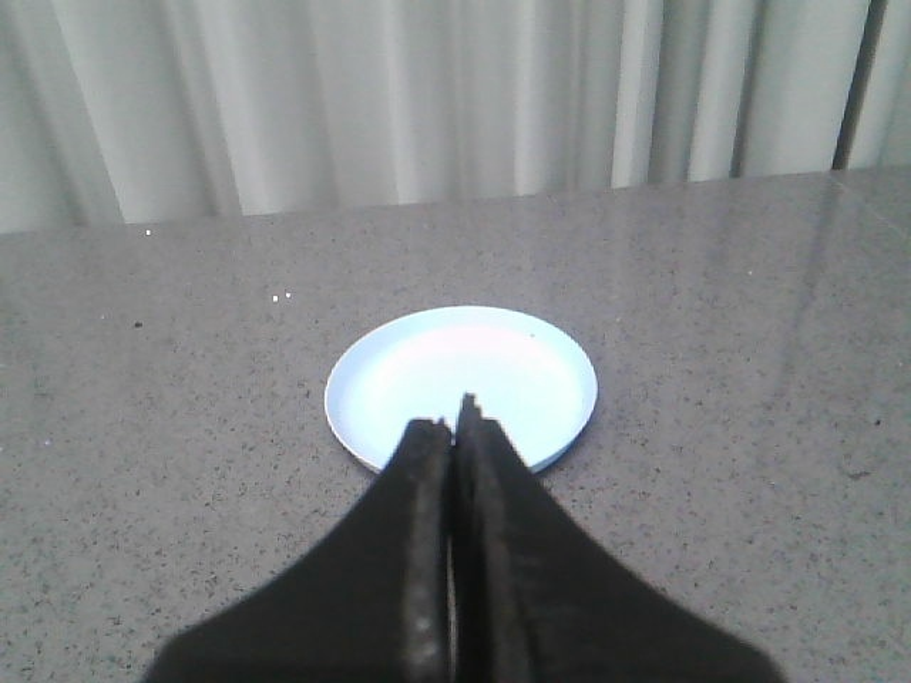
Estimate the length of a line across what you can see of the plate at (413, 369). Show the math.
Actual size ≈ 18.4 cm
Edges: (326, 388), (597, 388)
Size in the image = 597 - 326 = 271 px
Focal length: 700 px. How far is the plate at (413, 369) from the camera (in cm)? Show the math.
Distance = focal length × actual size / size in the image = 700 × 18.4 / 271 = 47.5 cm
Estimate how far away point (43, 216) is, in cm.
77.2
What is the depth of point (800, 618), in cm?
34.2
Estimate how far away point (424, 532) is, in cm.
8.1
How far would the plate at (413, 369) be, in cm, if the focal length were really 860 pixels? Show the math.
Distance = focal length × actual size / size in the image = 860 × 18.4 / 271 = 58.4 cm
